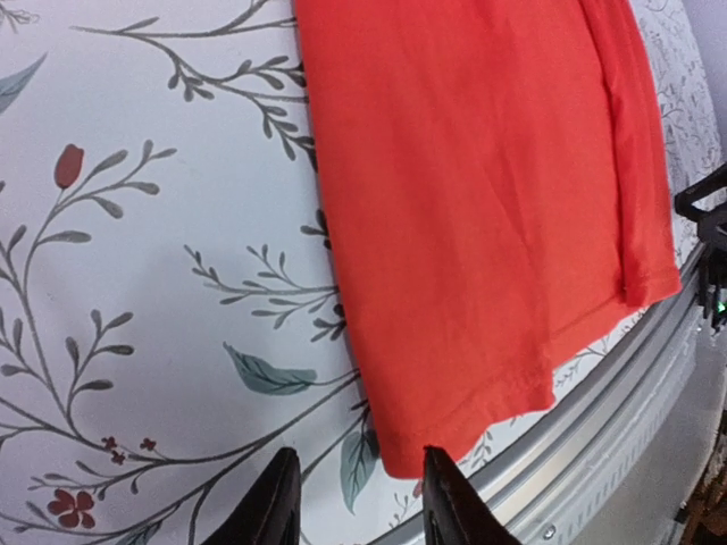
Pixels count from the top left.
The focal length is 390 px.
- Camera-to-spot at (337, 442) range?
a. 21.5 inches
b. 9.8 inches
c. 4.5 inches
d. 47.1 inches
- c. 4.5 inches
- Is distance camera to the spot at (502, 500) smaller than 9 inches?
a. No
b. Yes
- b. Yes
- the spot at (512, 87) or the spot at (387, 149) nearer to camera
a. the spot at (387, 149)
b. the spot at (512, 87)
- a. the spot at (387, 149)
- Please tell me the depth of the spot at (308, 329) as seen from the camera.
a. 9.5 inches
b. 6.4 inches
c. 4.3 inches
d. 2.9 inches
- c. 4.3 inches
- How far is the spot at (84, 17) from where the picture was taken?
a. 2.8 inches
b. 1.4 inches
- a. 2.8 inches
